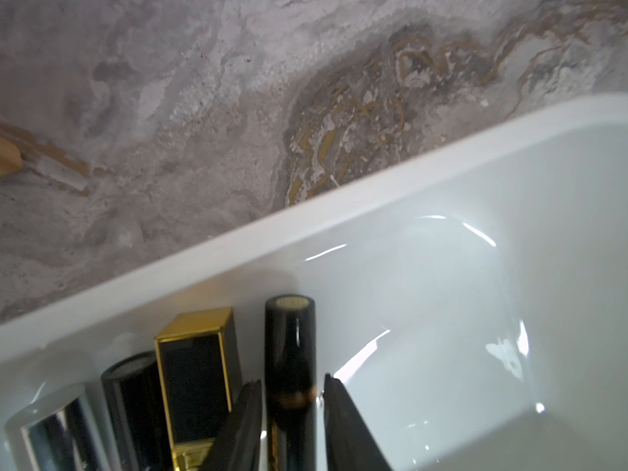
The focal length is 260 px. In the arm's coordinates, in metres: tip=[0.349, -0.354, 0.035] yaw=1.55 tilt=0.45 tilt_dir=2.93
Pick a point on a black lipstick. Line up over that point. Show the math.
Black lipstick: at (289, 338)
Where the gripper would land: (292, 390)
Offset right in the image ≈ 0.000 m
Offset up in the image ≈ 0.019 m
Image right, in the arm's axes = (cos(yaw), sin(yaw)) = (cos(1.55), sin(1.55)) = (0.021, 1.000)
Image up, in the arm's axes = (-sin(yaw), cos(yaw)) = (-1.000, 0.021)
Move = offset right × image right + offset up × image up = 0.000 × (0.021, 1.000) + 0.019 × (-1.000, 0.021) = (-0.019, 0.000) m
Goal = tip + move = (0.349, -0.354) + (-0.019, 0.000) = (0.330, -0.354) m
Length of the move = √((-0.019)² + 0.000²) = 0.019 m
Lined up before the move (within 0.02 m)? 0.019 < 0.02, so yes
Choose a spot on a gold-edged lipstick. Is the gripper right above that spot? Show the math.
Gold-edged lipstick: at (193, 367)
Where the gripper would land: (292, 390)
Offset right in the image ≈ -0.033 m
Offset up in the image ≈ 0.011 m
Image right, in the arm's axes = (cos(yaw), sin(yaw)) = (cos(1.55), sin(1.55)) = (0.021, 1.000)
Image up, in the arm's axes = (-sin(yaw), cos(yaw)) = (-1.000, 0.021)
Move = offset right × image right + offset up × image up = -0.033 × (0.021, 1.000) + 0.011 × (-1.000, 0.021) = (-0.012, -0.033) m
Goal = tip + move = (0.349, -0.354) + (-0.012, -0.033) = (0.337, -0.387) m
Length of the move = √((-0.012)² + (-0.033)²) = 0.035 m
Lined up (within 0.02 m)? 0.035 ≥ 0.02, so no
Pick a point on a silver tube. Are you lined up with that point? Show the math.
Silver tube: at (53, 424)
Where the gripper would land: (292, 390)
Offset right in the image ≈ -0.083 m
Offset up in the image ≈ -0.009 m
Image right, in the arm's axes = (cos(yaw), sin(yaw)) = (cos(1.55), sin(1.55)) = (0.021, 1.000)
Image up, in the arm's axes = (-sin(yaw), cos(yaw)) = (-1.000, 0.021)
Move = offset right × image right + offset up × image up = -0.083 × (0.021, 1.000) + (-0.009) × (-1.000, 0.021) = (0.007, -0.083) m
Goal = tip + move = (0.349, -0.354) + (0.007, -0.083) = (0.356, -0.437) m
Length of the move = √(0.007² + (-0.083)²) = 0.083 m
Lined up (within 0.02 m)? 0.083 ≥ 0.02, so no
